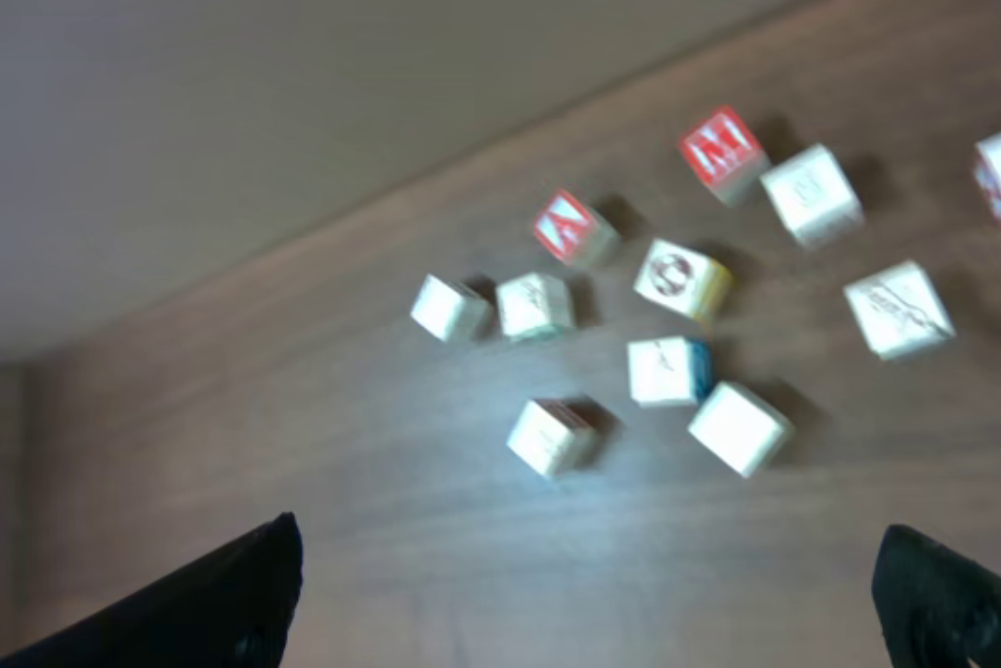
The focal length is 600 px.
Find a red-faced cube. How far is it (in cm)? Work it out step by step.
Location: (727, 158)
Edges: (701, 125), (750, 188)
Apparent size = √((750 - 701)² + (188 - 125)²) = 80 px
Actual size ≈ 4.0 cm
Distance from the camera = focal length × actual size / apparent size = 600 × 4.0 / 80 = 30.0 cm
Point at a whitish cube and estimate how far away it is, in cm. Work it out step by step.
Location: (738, 427)
Edges: (717, 456), (761, 401)
Apparent size = √((761 - 717)² + (456 - 401)²) = 70 px
Actual size ≈ 3.2 cm
Distance from the camera = focal length × actual size / apparent size = 600 × 3.2 / 70 = 27.4 cm
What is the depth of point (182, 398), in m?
0.550
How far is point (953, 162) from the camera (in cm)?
26.8
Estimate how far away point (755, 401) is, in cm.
27.9
